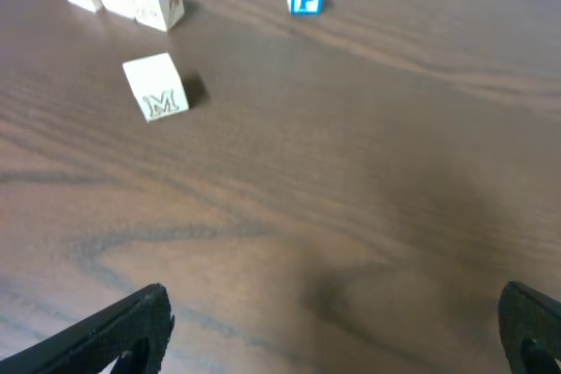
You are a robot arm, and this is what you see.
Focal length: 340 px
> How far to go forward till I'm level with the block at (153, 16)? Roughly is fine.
About 232 millimetres
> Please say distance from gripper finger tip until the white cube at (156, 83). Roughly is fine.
About 201 millimetres
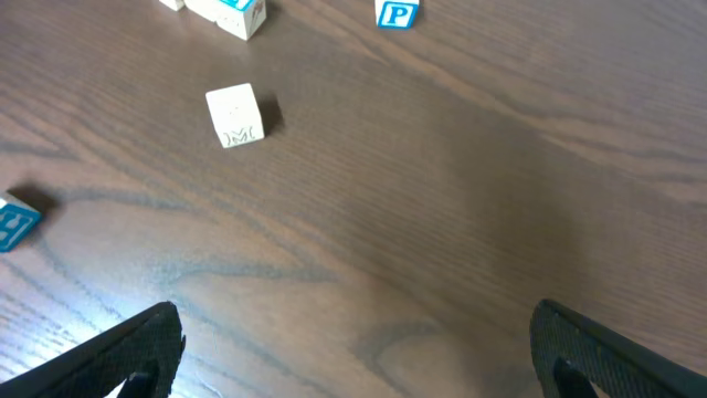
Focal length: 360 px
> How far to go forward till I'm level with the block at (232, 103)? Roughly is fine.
About 171 millimetres
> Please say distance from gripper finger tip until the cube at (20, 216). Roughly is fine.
About 233 millimetres
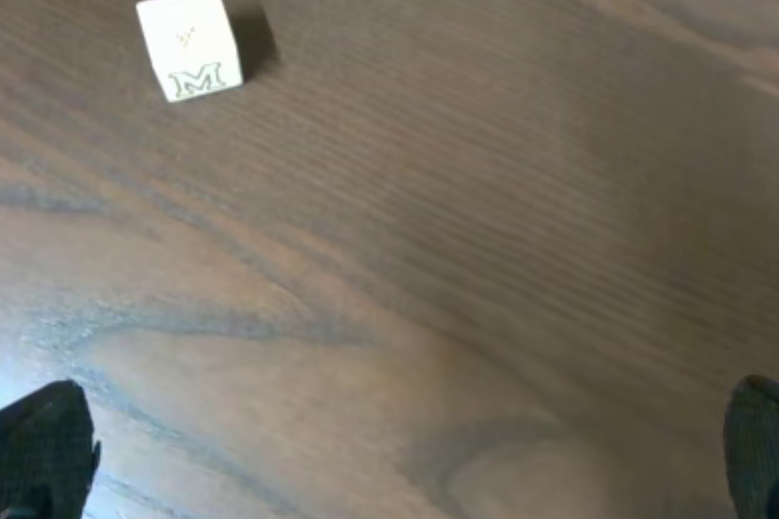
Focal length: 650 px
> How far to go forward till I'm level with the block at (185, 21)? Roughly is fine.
About 171 millimetres
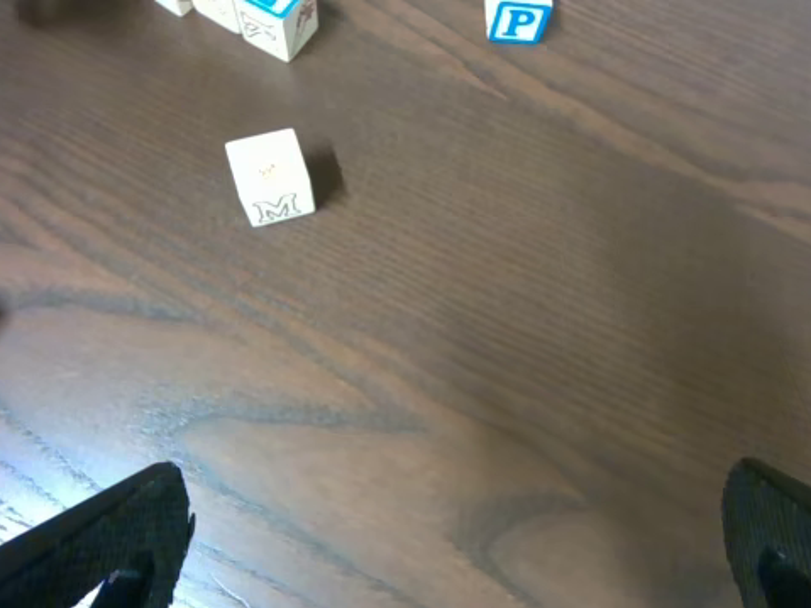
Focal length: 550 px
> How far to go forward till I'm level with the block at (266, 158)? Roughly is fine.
About 171 millimetres
